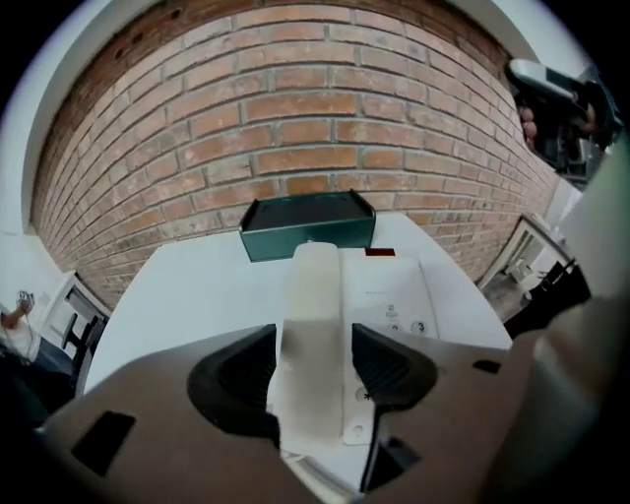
Compute the depth of the spot at [241, 233] in camera coordinates. In mm, please. Just the number.
Answer:
249
From where the camera stands, is the spot at [243, 133] or the spot at [388, 271] closer?
Answer:
spot at [388, 271]
how far the spot at [241, 233] from the spot at [297, 117]
In mm, please. Just the number.
Answer:
263
Tell me the distance from the viewpoint to the spot at [415, 315]. In mm, please. Just the number.
Answer:
132
What distance is the spot at [201, 213] from the camera at (mm)? Just the number.
Answer:
344
Who's farther from the camera here, the spot at [439, 228] or the spot at [297, 117]?
Answer:
spot at [439, 228]
Give me the direct distance from the spot at [201, 213] to the spot at [388, 271]. In mm, please. Just the number.
Answer:
456
How far does the spot at [415, 315] sit from the spot at [439, 228] (mm)? Just the number.
Answer:
537
